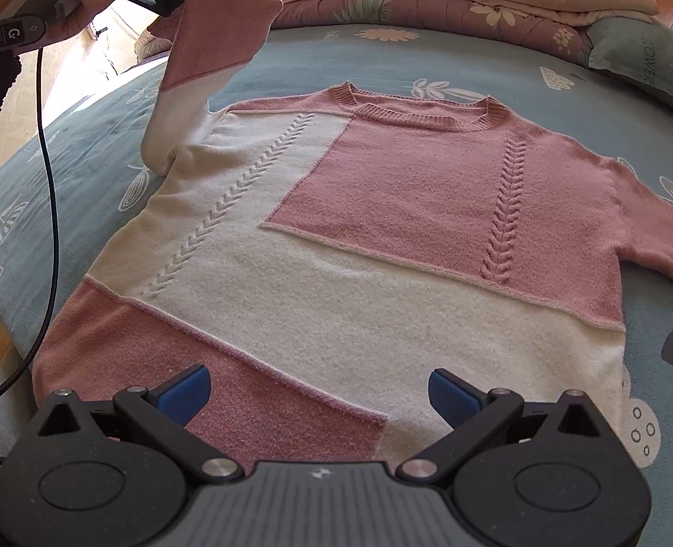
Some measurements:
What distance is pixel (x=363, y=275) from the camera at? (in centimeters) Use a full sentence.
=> The estimated depth of pixel (x=363, y=275) from the camera is 22.4 centimeters.
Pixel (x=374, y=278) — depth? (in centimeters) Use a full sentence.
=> In this image, the depth of pixel (x=374, y=278) is roughly 22.1 centimeters.
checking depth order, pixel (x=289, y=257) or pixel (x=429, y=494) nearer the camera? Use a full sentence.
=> Depth-wise, of pixel (x=289, y=257) and pixel (x=429, y=494), the nearer is pixel (x=429, y=494).
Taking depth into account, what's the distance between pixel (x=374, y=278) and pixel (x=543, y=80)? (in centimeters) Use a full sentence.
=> The actual distance between pixel (x=374, y=278) and pixel (x=543, y=80) is close to 53.9 centimeters.
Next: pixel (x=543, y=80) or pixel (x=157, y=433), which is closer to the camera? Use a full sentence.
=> Checking pixel (x=543, y=80) against pixel (x=157, y=433), the one with less depth is pixel (x=157, y=433).
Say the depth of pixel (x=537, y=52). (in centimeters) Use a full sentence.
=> The z-distance from the camera to pixel (x=537, y=52) is 57.8 centimeters.
